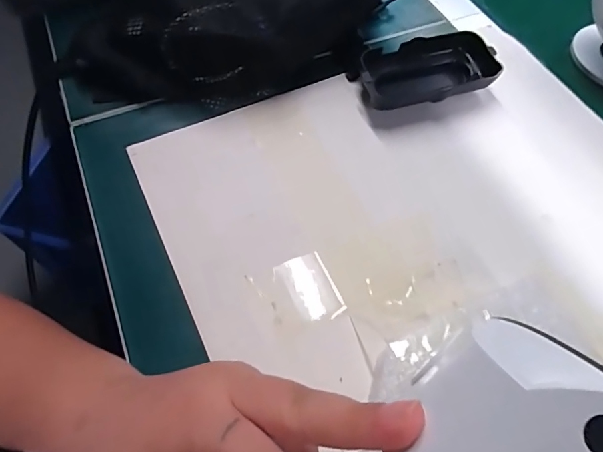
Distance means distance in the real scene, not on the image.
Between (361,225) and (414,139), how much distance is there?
9.3 cm

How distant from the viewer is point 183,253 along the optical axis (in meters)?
0.282

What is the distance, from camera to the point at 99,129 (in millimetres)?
327

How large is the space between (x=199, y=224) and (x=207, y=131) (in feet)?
0.268

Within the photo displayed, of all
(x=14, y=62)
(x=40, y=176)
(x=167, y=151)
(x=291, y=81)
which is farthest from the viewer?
(x=40, y=176)

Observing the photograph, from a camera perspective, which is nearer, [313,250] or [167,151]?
[313,250]

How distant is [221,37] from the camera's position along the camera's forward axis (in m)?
0.310

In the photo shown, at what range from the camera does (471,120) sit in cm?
34.8

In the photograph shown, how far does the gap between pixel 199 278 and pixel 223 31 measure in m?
0.176

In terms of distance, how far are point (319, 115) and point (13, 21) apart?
54.4 centimetres

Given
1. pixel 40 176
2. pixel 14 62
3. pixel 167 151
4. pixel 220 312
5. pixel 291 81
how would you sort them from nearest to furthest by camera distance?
pixel 220 312 < pixel 167 151 < pixel 291 81 < pixel 14 62 < pixel 40 176

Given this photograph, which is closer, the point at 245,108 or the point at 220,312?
the point at 220,312

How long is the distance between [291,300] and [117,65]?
0.753ft

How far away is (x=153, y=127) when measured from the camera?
32.9 cm

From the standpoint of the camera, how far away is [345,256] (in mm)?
286

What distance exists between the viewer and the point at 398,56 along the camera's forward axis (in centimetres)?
35.1

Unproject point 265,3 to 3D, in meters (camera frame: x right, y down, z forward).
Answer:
(-0.027, -0.164, 0.311)

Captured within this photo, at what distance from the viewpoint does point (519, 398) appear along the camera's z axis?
12.3cm

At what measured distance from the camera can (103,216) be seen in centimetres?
28.8

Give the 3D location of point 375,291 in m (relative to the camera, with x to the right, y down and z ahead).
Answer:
(0.046, 0.040, 0.276)

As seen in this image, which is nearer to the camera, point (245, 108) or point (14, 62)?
point (245, 108)

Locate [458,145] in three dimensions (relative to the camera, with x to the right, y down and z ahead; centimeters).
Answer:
(12.2, -6.3, 33.9)

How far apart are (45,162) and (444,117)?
0.825 m
